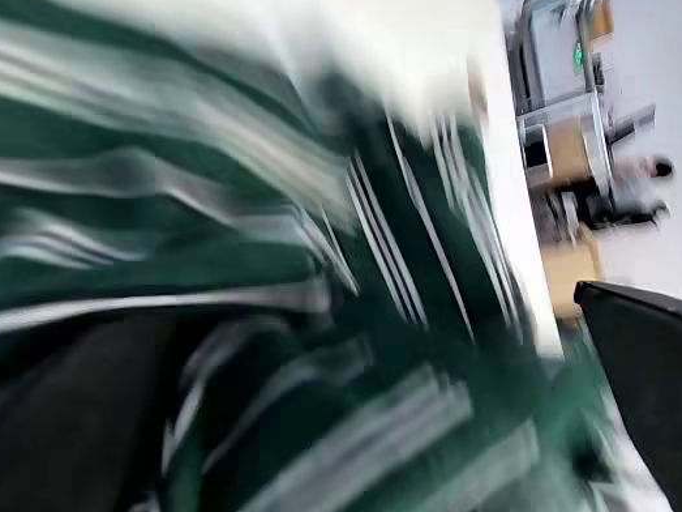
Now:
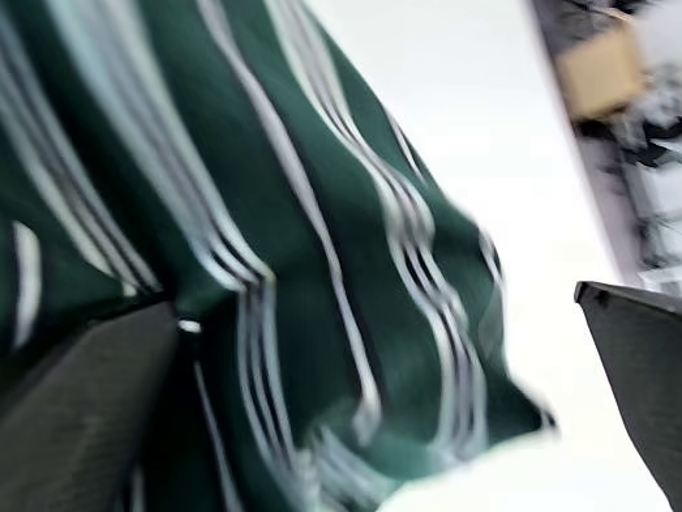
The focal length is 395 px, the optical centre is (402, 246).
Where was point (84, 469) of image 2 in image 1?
on the gripper
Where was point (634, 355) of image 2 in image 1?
on the gripper
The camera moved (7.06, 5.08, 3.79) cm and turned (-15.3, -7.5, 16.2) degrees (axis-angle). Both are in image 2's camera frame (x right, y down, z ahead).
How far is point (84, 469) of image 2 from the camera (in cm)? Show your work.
Same point in image 1: it moves with the camera, so can't triangulate
Depth ≈ 5.6 cm
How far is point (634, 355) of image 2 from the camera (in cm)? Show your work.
Same point in image 1: it moves with the camera, so can't triangulate
Depth ≈ 7.4 cm
